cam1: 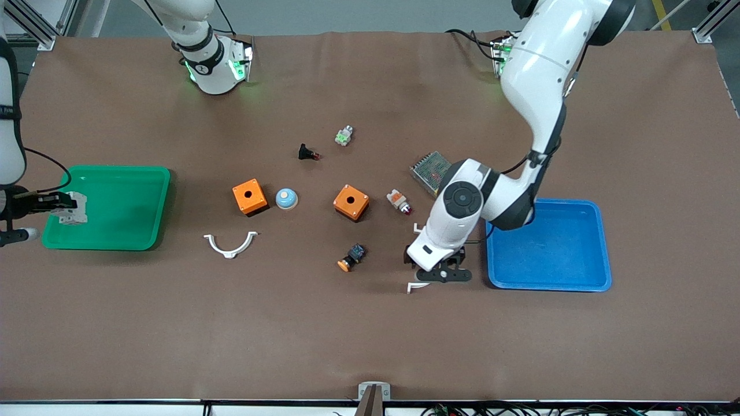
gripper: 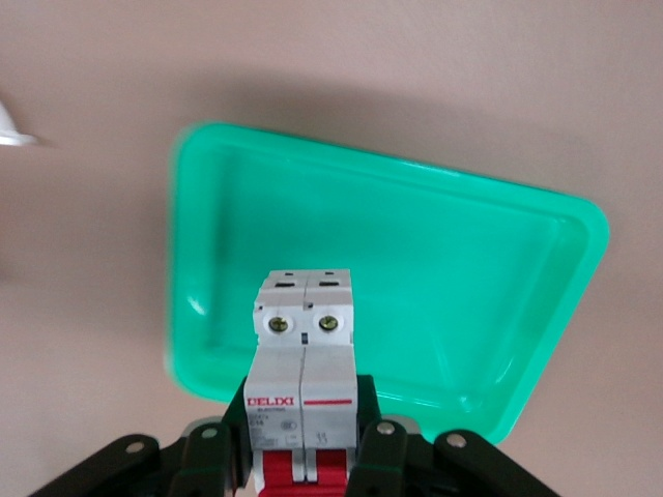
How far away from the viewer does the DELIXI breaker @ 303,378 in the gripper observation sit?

Around 13.1 cm

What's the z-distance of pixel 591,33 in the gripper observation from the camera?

Around 27.8 cm

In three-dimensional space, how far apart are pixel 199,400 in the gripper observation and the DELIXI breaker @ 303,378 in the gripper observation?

Around 36.1 cm

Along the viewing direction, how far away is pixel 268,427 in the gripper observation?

Around 12.9 cm

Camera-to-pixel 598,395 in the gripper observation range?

Around 40.4 cm

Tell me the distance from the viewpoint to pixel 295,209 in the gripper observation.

Around 34.4 cm

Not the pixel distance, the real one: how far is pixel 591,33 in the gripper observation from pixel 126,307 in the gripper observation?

Around 45.4 cm

